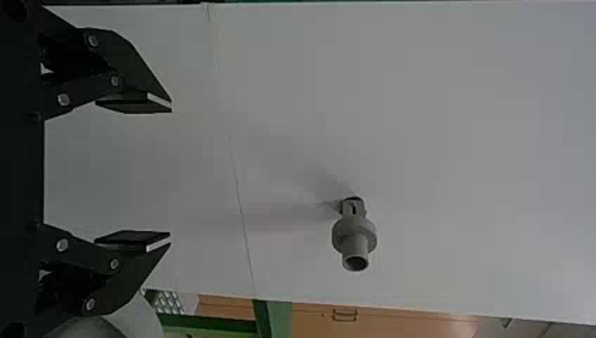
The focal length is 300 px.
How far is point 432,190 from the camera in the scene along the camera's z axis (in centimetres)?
48.8

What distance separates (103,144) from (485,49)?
57.6 cm

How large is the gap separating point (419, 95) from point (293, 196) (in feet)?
0.826

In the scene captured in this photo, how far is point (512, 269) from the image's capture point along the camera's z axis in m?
0.571

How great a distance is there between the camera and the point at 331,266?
2.016 feet

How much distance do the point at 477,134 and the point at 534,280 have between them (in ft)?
1.210

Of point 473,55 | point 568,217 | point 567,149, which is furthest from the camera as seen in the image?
point 568,217

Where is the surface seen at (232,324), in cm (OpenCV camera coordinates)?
(-18.4, 43.8, 86.2)

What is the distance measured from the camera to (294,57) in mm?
393

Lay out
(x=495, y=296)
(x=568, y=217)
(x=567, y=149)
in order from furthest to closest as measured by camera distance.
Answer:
(x=495, y=296)
(x=568, y=217)
(x=567, y=149)

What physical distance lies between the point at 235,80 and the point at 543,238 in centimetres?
57.6

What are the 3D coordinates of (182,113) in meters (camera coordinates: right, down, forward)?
(-0.172, -0.086, 0.453)

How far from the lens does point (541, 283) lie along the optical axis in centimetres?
58.4

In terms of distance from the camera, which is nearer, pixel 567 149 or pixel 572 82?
pixel 572 82

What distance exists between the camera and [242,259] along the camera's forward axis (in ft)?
2.056

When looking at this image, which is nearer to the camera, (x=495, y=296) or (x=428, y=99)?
(x=428, y=99)

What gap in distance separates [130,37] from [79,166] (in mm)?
269

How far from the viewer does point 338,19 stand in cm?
36.4

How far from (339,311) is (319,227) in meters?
0.975

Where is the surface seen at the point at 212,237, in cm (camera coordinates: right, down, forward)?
(-16.6, 13.0, 59.6)

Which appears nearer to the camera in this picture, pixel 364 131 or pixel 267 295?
pixel 364 131

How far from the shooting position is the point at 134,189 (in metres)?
0.547

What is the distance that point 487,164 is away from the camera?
0.453 meters
